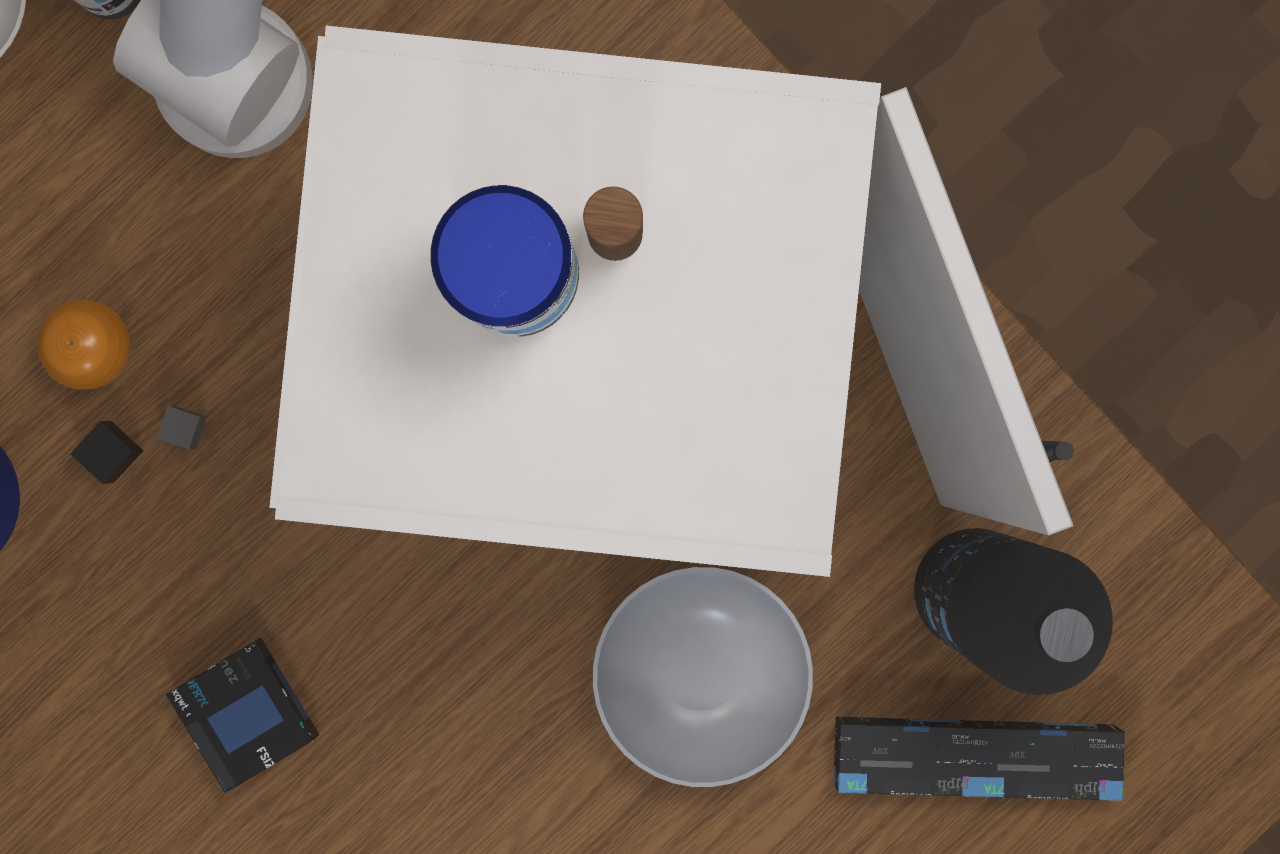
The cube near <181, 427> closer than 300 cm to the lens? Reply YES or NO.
YES

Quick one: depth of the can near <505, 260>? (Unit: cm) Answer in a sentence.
The picture puts the can near <505, 260> at a depth of 95 cm.

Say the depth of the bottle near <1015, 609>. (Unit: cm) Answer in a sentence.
The bottle near <1015, 609> sits 119 cm from the camera.

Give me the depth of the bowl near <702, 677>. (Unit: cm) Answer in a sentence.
Judging by eye, the bowl near <702, 677> is 145 cm from the camera.

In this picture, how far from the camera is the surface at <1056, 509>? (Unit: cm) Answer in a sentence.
The surface at <1056, 509> is at a depth of 107 cm.

